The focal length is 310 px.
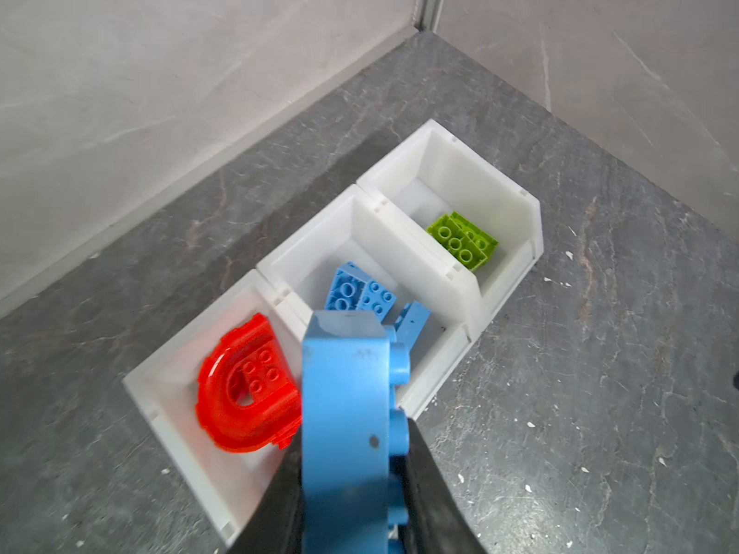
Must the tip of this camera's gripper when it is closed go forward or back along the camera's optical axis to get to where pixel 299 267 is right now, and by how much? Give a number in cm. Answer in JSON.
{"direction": "forward", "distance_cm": 21.1}

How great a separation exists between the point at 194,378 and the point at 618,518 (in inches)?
15.90

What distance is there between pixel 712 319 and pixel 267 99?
60.5 centimetres

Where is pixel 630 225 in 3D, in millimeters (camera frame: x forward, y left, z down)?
(411, -337, -63)

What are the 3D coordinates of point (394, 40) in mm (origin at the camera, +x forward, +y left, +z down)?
(519, -42, -381)

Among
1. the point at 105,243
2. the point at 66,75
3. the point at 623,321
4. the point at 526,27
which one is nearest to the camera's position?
the point at 66,75

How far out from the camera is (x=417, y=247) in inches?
11.12

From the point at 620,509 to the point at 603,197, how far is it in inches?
13.12

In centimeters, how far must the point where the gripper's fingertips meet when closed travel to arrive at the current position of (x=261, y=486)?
23.0

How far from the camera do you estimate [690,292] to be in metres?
0.39

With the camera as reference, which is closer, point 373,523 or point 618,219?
point 373,523

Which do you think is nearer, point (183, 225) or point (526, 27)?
point (183, 225)

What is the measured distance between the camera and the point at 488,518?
28.8cm

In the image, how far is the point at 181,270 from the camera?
0.34 meters

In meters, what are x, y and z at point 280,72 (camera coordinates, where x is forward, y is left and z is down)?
(0.403, 0.120, -0.259)

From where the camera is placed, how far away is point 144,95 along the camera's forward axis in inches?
11.81

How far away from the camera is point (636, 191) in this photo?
43.1 cm

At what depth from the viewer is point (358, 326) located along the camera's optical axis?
0.256 feet

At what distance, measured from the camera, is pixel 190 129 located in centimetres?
35.9

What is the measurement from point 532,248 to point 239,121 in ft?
1.29

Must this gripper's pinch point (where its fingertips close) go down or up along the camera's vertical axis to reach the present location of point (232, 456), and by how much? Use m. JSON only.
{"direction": "down", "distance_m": 0.094}

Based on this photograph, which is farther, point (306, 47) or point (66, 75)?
point (306, 47)

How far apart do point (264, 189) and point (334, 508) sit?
1.201 ft

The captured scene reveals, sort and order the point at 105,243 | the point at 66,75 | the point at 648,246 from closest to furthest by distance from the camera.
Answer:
the point at 66,75 → the point at 105,243 → the point at 648,246

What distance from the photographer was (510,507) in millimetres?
293

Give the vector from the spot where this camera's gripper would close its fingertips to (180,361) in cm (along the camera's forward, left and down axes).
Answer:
(15.1, 14.8, 1.6)
